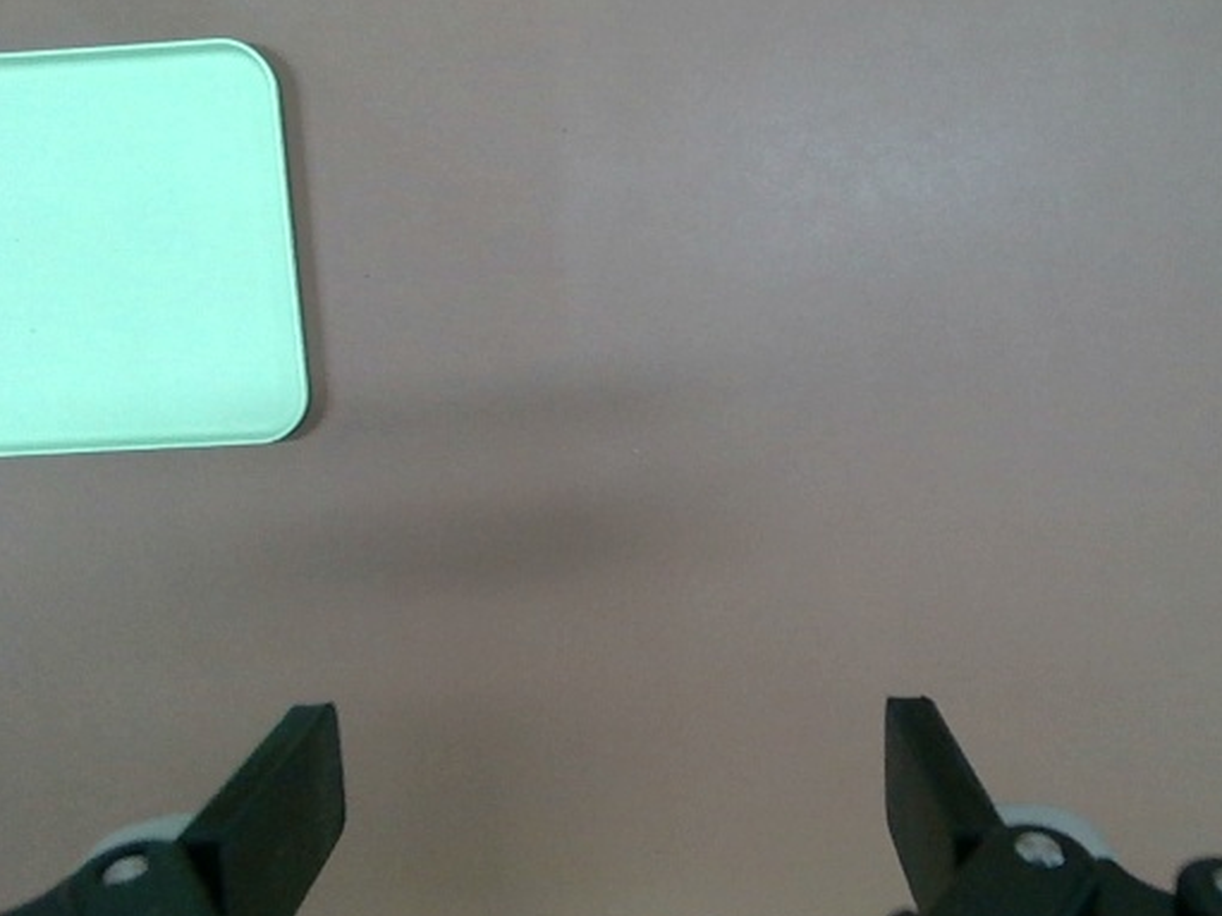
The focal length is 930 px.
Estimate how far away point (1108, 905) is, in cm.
9.9
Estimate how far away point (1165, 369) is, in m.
0.604
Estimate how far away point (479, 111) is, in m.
0.601
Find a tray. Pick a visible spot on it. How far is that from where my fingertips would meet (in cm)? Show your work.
Where the fingertips would meet: pixel (614, 713), depth ~ 16.4 cm
Tray: pixel (104, 271), depth ~ 61.7 cm
Forward = object depth - fingertip depth = 61.7 - 16.4 = 45.3 cm
Right of the fingertips ~ -37.3 cm
Down from the fingertips ~ -13.1 cm
Distance = sqrt(forward**2 + right**2 + down**2) = sqrt(45.3**2 + (-37.3)**2 + (-13.1)**2) = 60.1 cm
